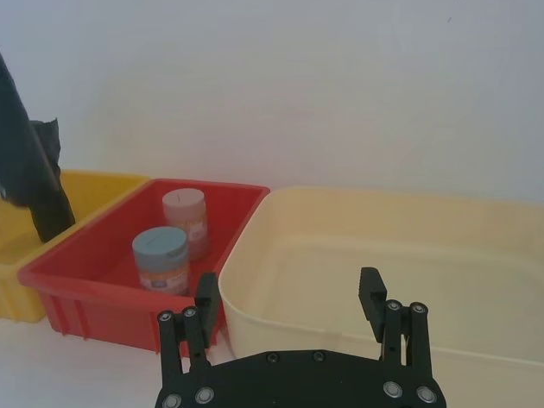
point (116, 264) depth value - 0.404 meters
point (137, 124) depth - 0.531 meters
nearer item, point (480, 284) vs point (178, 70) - point (480, 284)
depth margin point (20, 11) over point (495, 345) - 0.181 meters
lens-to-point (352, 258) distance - 0.423 meters
